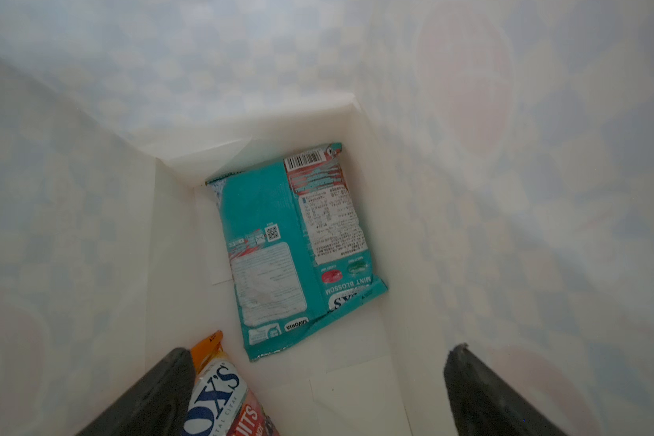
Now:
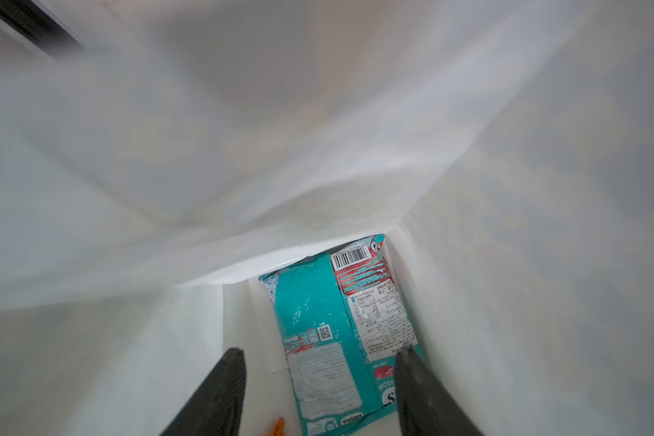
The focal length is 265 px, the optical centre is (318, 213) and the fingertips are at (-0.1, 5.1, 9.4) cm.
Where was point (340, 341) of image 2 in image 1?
[288, 241]
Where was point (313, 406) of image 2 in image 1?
[256, 312]
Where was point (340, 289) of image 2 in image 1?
[292, 189]
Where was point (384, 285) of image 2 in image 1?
[338, 189]
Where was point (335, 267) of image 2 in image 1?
[288, 168]
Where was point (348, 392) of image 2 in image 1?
[293, 295]
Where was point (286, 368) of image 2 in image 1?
[229, 277]
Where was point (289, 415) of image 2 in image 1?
[229, 327]
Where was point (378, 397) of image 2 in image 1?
[325, 302]
